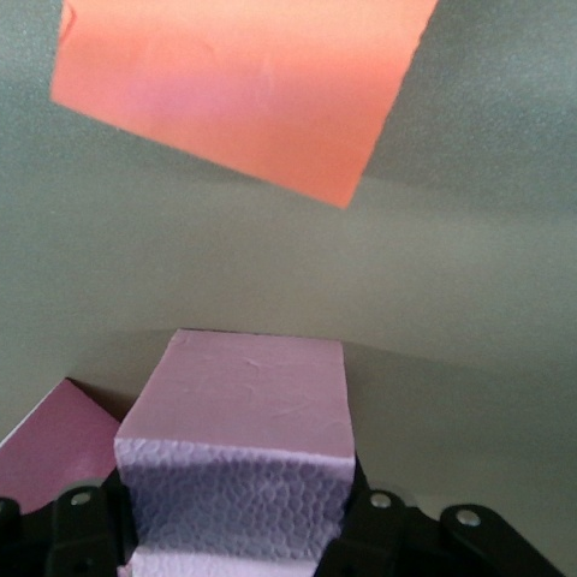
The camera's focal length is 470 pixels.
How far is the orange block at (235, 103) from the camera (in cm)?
8.9
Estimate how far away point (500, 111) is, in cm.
13.3
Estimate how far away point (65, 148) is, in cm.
15.0
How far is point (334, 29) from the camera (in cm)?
8.0
